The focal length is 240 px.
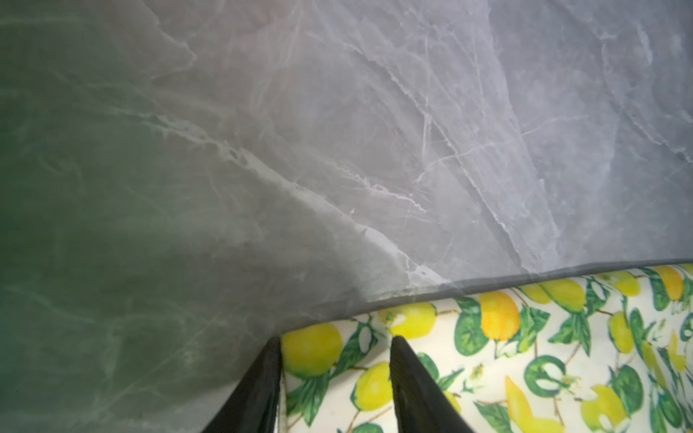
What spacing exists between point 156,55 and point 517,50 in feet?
0.535

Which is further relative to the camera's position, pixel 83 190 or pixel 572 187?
pixel 572 187

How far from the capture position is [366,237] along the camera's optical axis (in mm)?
106

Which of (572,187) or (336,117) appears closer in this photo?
(336,117)

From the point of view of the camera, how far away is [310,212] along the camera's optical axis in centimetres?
10.0

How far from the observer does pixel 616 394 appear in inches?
4.68

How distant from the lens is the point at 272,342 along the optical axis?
0.284ft

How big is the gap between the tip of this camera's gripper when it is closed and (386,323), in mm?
23

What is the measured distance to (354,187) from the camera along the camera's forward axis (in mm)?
105

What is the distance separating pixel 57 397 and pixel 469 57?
20.6 centimetres

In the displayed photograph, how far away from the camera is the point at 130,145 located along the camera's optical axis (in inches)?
3.31

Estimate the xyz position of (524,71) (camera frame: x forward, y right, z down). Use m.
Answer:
(0.125, 0.097, -0.068)

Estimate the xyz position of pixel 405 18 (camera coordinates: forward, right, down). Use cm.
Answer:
(10.8, 3.0, -8.1)

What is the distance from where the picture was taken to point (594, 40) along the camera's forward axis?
13.7 cm

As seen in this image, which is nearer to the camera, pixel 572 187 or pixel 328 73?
pixel 328 73

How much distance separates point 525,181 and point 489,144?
0.095ft

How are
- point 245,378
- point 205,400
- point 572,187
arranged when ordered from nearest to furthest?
point 245,378, point 205,400, point 572,187

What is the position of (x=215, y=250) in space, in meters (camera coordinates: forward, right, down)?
(0.092, -0.046, 0.014)

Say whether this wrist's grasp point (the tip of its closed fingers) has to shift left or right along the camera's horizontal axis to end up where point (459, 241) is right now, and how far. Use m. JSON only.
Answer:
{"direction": "right", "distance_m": 0.060}

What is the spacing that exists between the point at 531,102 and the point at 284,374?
0.545 ft

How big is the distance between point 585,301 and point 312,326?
5.33 inches

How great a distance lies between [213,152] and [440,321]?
4.37 inches

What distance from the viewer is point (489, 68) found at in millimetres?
120

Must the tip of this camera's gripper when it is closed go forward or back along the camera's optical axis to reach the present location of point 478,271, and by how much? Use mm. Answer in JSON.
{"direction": "forward", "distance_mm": 28}

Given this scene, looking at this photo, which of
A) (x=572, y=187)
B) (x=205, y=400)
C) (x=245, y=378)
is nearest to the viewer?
(x=245, y=378)

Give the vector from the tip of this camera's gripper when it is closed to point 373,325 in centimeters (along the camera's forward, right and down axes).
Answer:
(0.4, 1.5, -0.8)

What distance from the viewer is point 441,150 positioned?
0.115 metres
